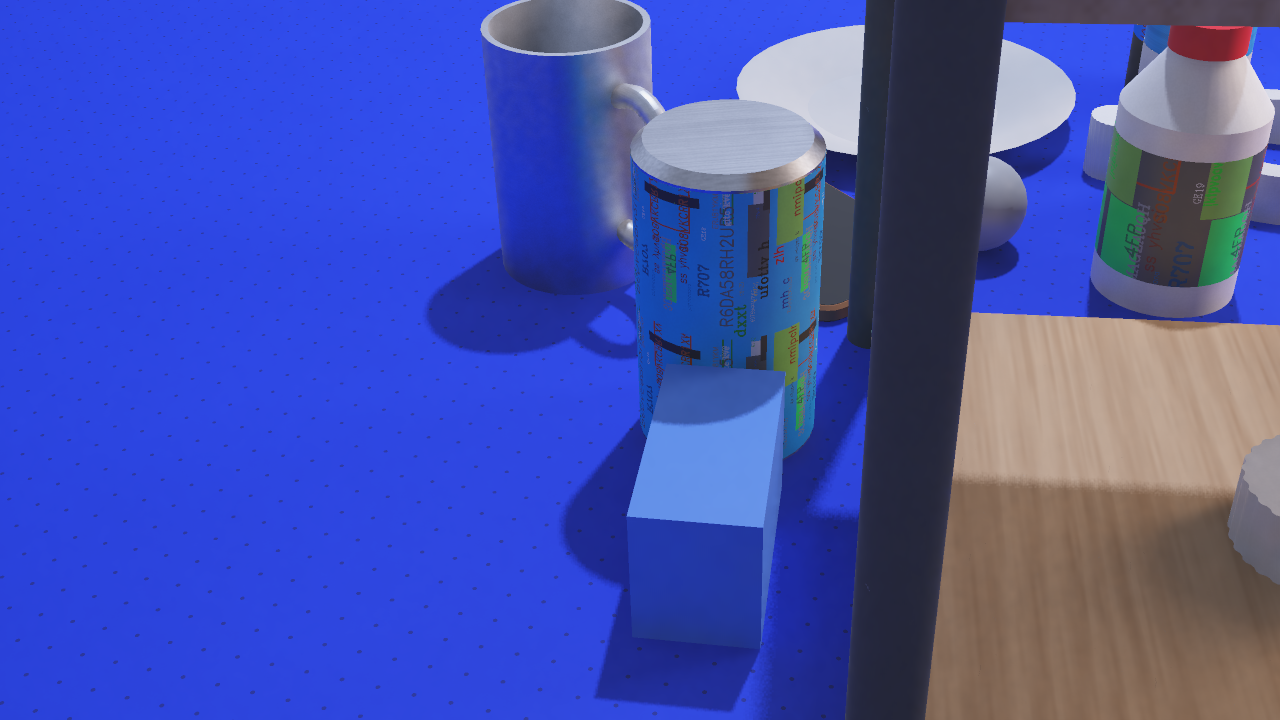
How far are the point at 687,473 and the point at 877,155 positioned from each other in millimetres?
166

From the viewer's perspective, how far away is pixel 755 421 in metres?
0.475

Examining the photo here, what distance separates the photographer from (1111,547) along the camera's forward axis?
474mm

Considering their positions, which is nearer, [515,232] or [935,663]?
[935,663]

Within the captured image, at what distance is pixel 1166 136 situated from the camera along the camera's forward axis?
22.47 inches

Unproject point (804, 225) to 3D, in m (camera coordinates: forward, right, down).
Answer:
(0.483, 0.055, -0.045)

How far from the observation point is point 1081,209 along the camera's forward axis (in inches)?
27.20

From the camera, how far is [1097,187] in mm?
709

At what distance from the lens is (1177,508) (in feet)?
1.603

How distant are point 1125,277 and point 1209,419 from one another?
0.100 metres

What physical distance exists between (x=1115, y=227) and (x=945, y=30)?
0.384m

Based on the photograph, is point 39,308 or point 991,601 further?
point 39,308

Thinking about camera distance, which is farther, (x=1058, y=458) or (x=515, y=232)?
(x=515, y=232)

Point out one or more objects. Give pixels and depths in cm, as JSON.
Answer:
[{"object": "mug", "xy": [567, 137], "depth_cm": 59.8}, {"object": "block", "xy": [707, 507], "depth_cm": 44.0}]

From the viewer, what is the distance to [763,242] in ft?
1.561

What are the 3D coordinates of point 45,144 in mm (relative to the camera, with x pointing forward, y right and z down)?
(786, -321, -116)

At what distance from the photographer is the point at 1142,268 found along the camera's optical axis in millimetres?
604

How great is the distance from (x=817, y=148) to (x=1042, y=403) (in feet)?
0.452
